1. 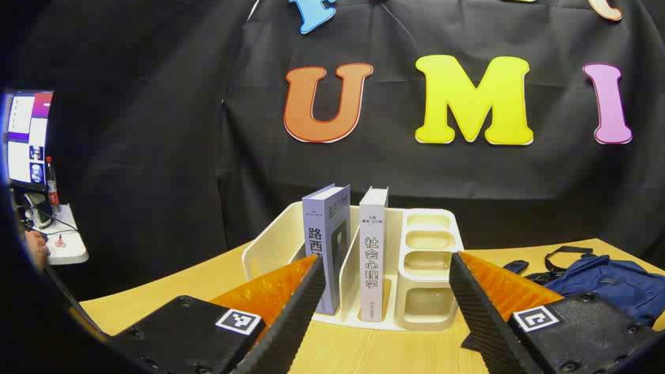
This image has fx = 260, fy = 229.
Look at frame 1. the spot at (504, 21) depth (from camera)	0.484 meters
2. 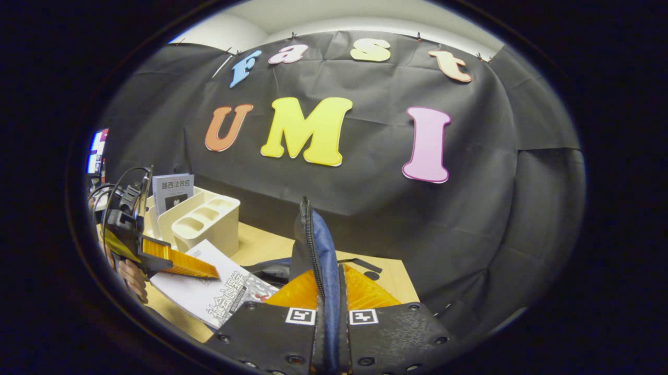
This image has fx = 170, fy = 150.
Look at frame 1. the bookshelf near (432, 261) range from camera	0.356 meters
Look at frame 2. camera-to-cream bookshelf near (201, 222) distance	0.355 meters
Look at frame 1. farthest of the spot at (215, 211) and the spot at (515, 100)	The spot at (215, 211)
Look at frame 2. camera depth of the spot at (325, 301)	0.085 meters
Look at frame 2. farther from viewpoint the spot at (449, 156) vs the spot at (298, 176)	The spot at (298, 176)
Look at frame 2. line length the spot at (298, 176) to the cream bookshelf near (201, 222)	0.380 meters
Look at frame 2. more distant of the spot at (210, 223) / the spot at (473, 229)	The spot at (473, 229)
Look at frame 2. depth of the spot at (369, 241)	0.591 meters
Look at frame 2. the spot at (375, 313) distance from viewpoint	0.063 meters
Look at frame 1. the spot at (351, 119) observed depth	0.750 meters
